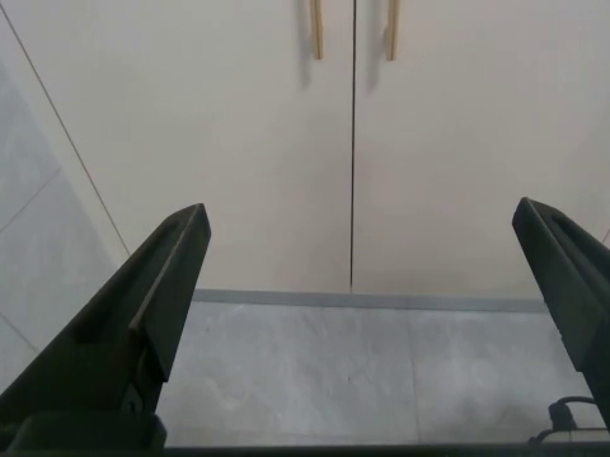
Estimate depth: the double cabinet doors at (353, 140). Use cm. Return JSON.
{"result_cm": 54}
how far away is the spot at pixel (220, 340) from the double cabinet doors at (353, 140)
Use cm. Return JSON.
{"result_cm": 49}
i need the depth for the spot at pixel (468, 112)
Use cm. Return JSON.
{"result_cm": 49}
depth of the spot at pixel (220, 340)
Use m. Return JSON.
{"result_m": 0.81}
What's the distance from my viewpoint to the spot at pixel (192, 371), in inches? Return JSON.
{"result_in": 30}
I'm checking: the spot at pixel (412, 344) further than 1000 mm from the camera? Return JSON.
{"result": false}
